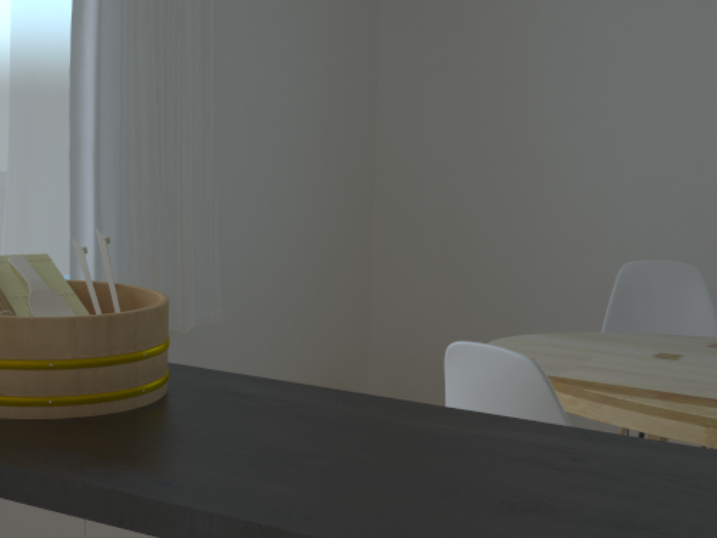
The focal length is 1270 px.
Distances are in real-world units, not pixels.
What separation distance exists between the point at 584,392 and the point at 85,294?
1.47 meters

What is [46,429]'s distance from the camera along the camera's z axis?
1632 millimetres

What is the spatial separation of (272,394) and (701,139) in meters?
3.50

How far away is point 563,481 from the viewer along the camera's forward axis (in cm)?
152

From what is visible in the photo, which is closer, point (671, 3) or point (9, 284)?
point (9, 284)

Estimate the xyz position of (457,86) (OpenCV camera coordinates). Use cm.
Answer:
(42, -78, 544)

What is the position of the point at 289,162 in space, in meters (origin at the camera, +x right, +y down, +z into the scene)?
(-0.27, -0.42, 4.98)

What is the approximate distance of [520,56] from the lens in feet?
17.4

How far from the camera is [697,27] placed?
16.3 ft

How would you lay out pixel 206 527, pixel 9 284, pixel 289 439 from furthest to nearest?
pixel 9 284
pixel 289 439
pixel 206 527

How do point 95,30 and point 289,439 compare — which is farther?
point 95,30

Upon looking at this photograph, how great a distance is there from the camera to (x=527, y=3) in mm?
5263

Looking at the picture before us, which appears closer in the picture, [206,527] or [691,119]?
[206,527]

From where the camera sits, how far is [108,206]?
385 cm

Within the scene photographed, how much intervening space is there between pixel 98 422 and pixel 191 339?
2804 millimetres

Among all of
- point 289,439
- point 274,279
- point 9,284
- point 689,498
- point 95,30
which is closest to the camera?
point 689,498

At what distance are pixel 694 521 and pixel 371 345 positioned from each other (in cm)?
436

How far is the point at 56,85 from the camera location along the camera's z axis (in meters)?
3.84

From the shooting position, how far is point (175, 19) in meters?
4.10

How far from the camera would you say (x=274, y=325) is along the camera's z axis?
16.4 feet

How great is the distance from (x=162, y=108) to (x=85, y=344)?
2409mm

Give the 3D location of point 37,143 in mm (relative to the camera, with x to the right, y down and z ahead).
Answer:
(-980, -381, 3793)

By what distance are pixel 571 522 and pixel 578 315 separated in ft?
13.1
